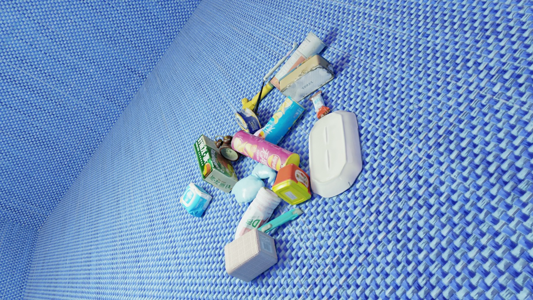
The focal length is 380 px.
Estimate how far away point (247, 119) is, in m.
1.323
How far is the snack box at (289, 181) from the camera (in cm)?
101.2
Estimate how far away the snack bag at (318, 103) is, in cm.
114.0
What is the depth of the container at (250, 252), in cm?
99.9
